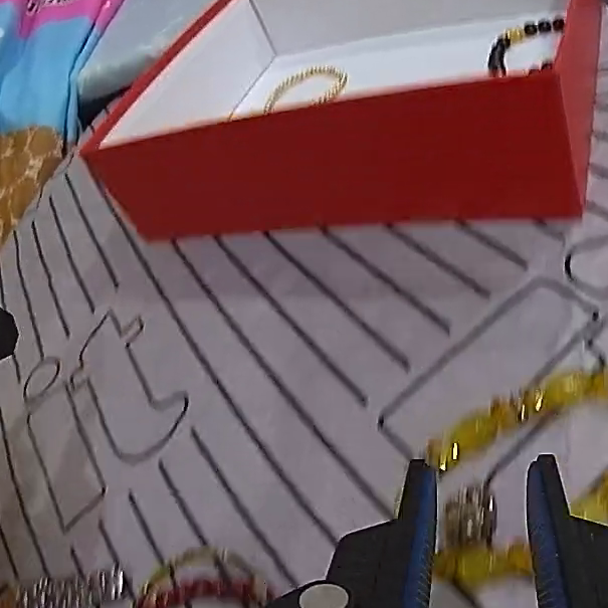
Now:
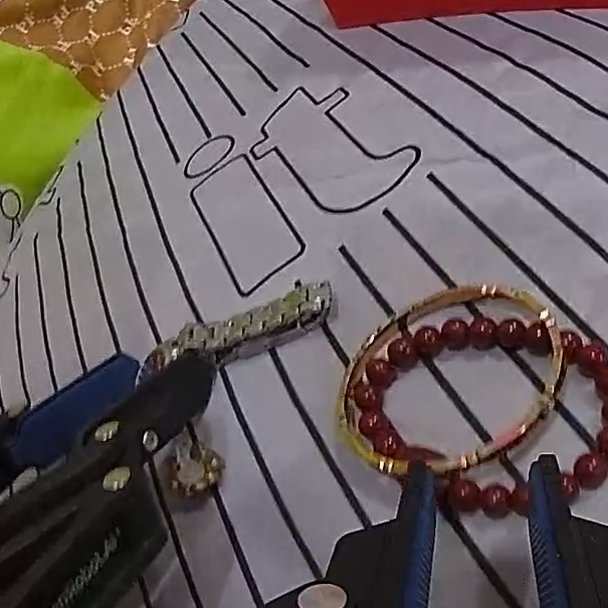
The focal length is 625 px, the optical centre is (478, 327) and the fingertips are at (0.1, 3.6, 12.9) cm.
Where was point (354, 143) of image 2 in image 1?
[142, 384]
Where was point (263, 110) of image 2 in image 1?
[82, 333]
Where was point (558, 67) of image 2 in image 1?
[306, 309]
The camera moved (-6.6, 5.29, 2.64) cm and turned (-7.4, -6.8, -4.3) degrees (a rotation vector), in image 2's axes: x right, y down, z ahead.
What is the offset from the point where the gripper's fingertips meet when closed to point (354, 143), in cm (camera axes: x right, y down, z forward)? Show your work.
Same point in image 1: (142, 384)
Lens distortion: too large to triangulate
Depth by eye ≈ 22.5 cm
Right of the camera ≈ -4.7 cm
Down from the camera ≈ -6.9 cm
Offset = (right, down, depth) − fingertips = (-4.7, -6.9, 22.5) − (0.1, 3.6, 12.9) = (-4.8, -10.5, 9.6) cm
Between the fingers? no
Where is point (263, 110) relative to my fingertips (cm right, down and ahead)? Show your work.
Same point in image 1: (82, 333)
Lens distortion: too large to triangulate
Depth by eye ≈ 26.1 cm
Right of the camera ≈ -9.8 cm
Down from the camera ≈ -9.9 cm
Offset = (right, down, depth) − fingertips = (-9.8, -9.9, 26.1) − (0.1, 3.6, 12.9) = (-9.9, -13.5, 13.2) cm
Between the fingers? no
